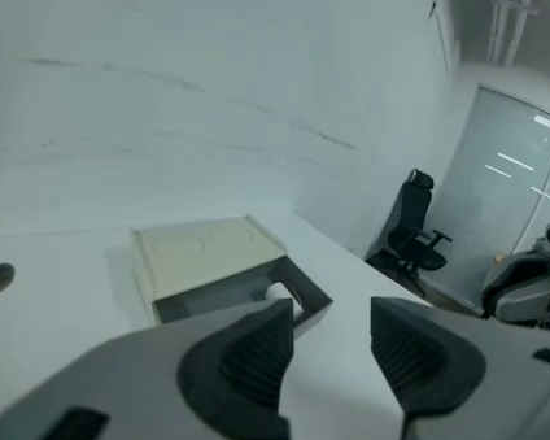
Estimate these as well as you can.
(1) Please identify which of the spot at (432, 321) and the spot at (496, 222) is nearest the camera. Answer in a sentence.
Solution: The spot at (432, 321) is nearer the lens.
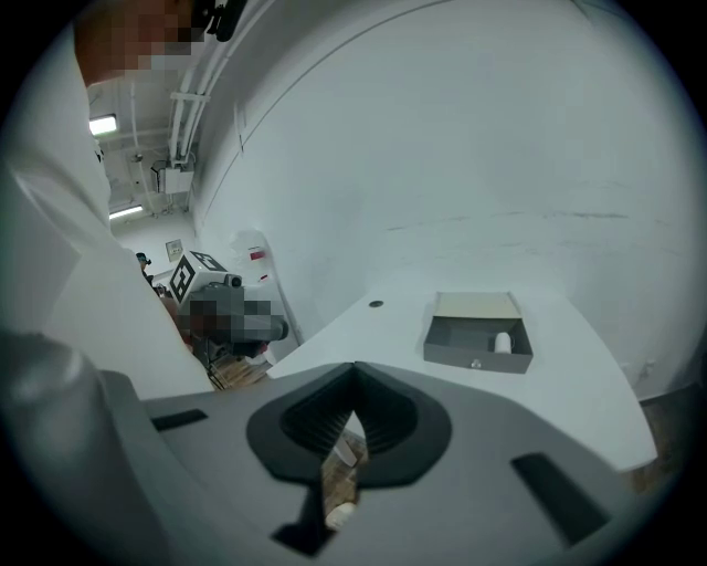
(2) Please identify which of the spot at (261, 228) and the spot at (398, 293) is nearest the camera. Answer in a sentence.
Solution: The spot at (398, 293) is nearer the lens.
